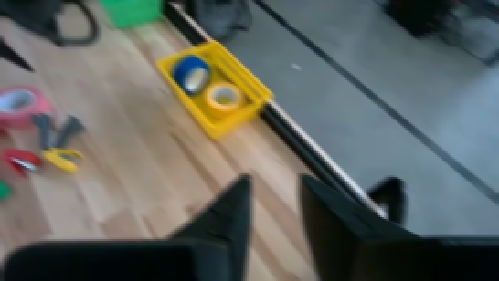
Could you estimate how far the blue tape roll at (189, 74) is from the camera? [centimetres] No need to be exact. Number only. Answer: 39
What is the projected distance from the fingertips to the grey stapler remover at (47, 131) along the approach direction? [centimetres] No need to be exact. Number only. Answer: 23
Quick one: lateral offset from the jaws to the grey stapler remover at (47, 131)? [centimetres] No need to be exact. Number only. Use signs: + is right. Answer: -29
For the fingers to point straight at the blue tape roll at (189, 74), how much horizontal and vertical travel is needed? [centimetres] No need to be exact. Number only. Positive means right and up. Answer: -11, 2
